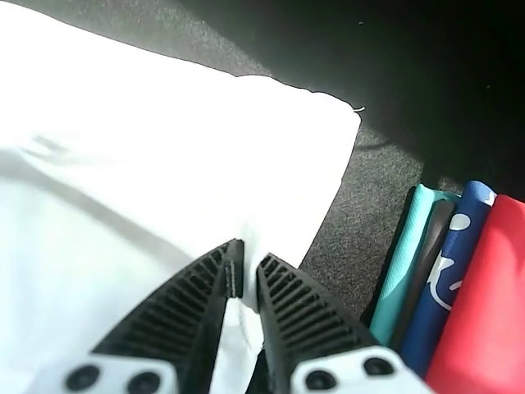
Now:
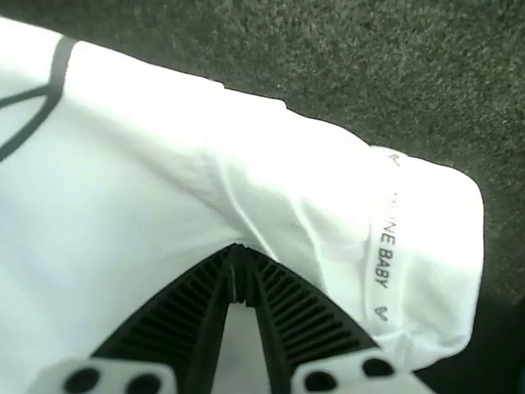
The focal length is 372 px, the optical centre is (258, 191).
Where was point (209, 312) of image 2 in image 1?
on the gripper
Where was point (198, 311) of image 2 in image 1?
on the gripper
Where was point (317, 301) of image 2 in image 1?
on the gripper
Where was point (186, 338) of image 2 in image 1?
on the gripper
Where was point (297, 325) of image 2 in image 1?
on the gripper
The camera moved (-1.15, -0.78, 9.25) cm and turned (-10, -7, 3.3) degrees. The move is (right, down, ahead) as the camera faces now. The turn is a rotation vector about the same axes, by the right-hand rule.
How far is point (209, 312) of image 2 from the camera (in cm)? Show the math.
Match in image 1: it moves with the camera, so can't triangulate
Depth by eye: about 9.8 cm
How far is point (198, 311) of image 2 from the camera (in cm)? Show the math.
Match in image 1: it moves with the camera, so can't triangulate
Depth by eye: about 9.8 cm
